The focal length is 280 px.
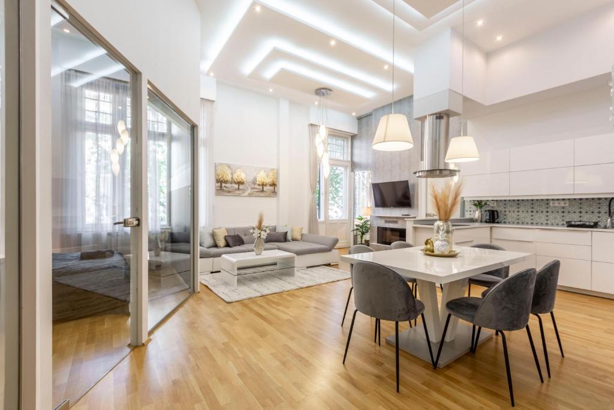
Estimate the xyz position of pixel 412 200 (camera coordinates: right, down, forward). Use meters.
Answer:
(2.50, -0.11, 6.73)

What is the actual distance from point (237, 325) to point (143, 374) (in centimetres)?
94

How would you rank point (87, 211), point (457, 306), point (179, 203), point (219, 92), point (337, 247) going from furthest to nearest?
point (337, 247)
point (219, 92)
point (179, 203)
point (457, 306)
point (87, 211)

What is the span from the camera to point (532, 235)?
4.26 m

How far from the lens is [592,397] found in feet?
5.65

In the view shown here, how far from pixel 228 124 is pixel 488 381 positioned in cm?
598

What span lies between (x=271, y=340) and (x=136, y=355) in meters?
1.04

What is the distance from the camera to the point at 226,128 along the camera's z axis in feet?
20.3

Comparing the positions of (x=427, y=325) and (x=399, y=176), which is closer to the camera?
(x=427, y=325)

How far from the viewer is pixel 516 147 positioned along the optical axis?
15.1 ft

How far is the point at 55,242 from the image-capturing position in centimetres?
148

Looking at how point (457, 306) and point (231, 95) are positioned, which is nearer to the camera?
point (457, 306)

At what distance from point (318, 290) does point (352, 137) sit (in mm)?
5597

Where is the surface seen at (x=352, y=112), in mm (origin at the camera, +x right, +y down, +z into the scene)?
(1242, -2534, 7816)

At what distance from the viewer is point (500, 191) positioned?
475 cm

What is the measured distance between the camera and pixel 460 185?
269 centimetres

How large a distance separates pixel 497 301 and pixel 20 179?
2602 millimetres

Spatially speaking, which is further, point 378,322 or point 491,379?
point 378,322

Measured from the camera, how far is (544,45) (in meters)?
3.97

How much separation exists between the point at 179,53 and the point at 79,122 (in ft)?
5.92

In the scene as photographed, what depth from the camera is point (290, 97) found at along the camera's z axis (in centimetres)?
678

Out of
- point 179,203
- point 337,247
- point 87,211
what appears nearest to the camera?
point 87,211

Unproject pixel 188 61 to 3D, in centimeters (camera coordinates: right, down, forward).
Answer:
(-138, -168, 333)
